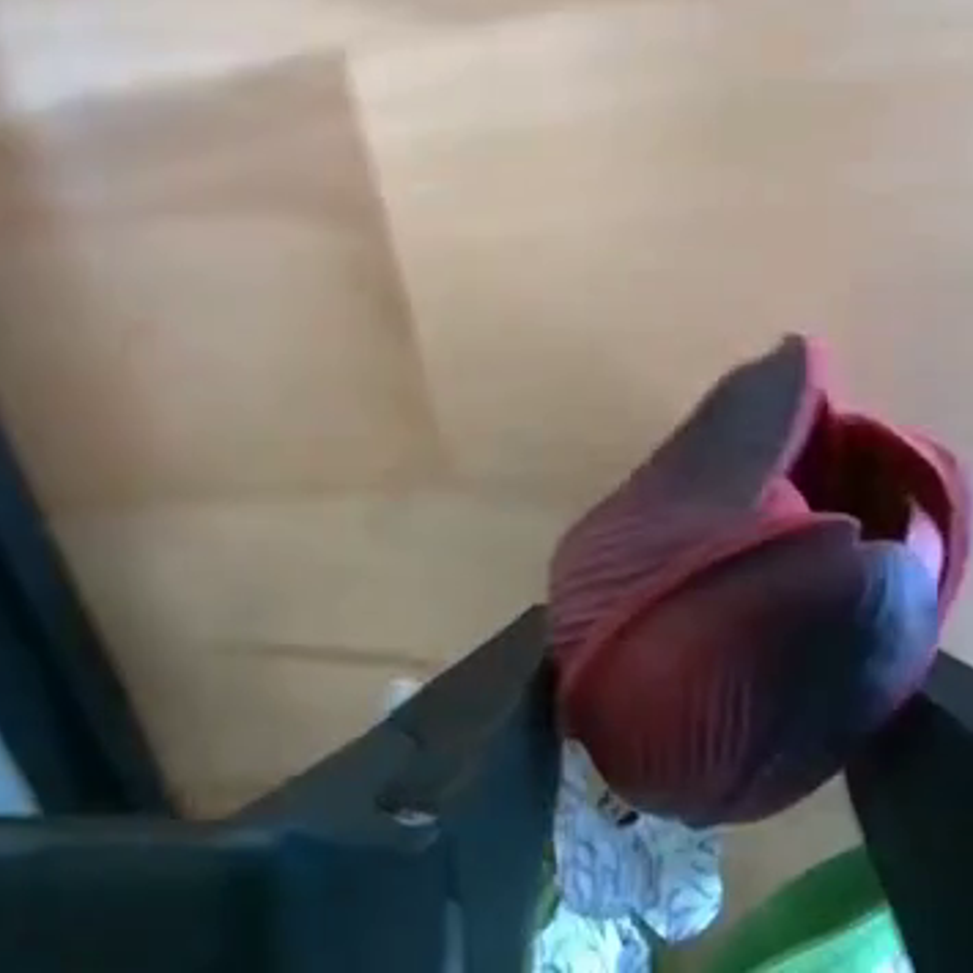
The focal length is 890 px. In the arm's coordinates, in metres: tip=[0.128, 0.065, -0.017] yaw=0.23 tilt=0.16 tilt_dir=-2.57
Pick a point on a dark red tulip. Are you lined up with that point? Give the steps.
Dark red tulip: at (766, 618)
Where the gripper would land: (677, 640)
Gap right in the image ≈ 0.009 m
Gap up in the image ≈ 0.025 m
Image right, in the arm's axes = (cos(yaw), sin(yaw)) = (cos(0.23), sin(0.23)) = (0.974, 0.228)
Image up, in the arm's axes = (-sin(yaw), cos(yaw)) = (-0.228, 0.974)
Move = gap right * image right + gap up * image up = 0.009 * (0.974, 0.228) + 0.025 * (-0.228, 0.974) = (0.003, 0.026) m
Target = tip + move = (0.128, 0.065) + (0.003, 0.026) = (0.131, 0.091) m
Distance to move = sqrt(0.003^2 + 0.026^2) = 0.026 m
Lined up (within 0.02 m)? 0.026 >= 0.02, so no
